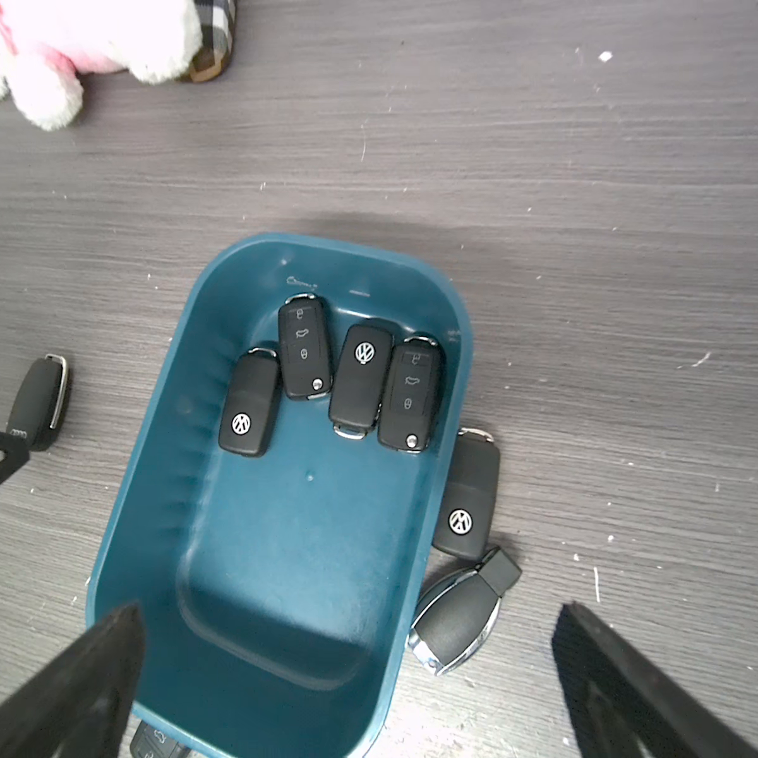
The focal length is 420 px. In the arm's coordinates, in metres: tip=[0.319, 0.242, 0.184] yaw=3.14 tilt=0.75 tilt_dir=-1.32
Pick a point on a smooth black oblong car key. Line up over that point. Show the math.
Smooth black oblong car key: at (470, 493)
Spot straight below the gripper: (418, 560)
Error right in the image ≈ 0.025 m
Error up in the image ≈ 0.029 m
Image right, in the arm's axes = (cos(yaw), sin(yaw)) = (cos(3.14), sin(3.14)) = (-1.000, 0.002)
Image up, in the arm's axes = (-sin(yaw), cos(yaw)) = (-0.002, -1.000)
Move = error right × image right + error up × image up = 0.025 × (-1.000, 0.002) + 0.029 × (-0.002, -1.000) = (-0.025, -0.029) m
Goal = tip + move = (0.319, 0.242) + (-0.025, -0.029) = (0.294, 0.213) m
Length of the move = √((-0.025)² + (-0.029)²) = 0.038 m
Lined up before moving (within 0.02 m)? 0.038 ≥ 0.02, so no
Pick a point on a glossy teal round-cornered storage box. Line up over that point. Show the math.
Glossy teal round-cornered storage box: at (268, 556)
Spot straight below the gripper: (418, 560)
Error right in the image ≈ -0.104 m
Error up in the image ≈ -0.008 m
Image right, in the arm's axes = (cos(yaw), sin(yaw)) = (cos(3.14), sin(3.14)) = (-1.000, 0.002)
Image up, in the arm's axes = (-sin(yaw), cos(yaw)) = (-0.002, -1.000)
Move = error right × image right + error up × image up = -0.104 × (-1.000, 0.002) + (-0.008) × (-0.002, -1.000) = (0.104, 0.008) m
Goal = tip + move = (0.319, 0.242) + (0.104, 0.008) = (0.423, 0.250) m
Length of the move = √(0.104² + 0.008²) = 0.104 m
Lined up before moving (within 0.02 m)? 0.104 ≥ 0.02, so no
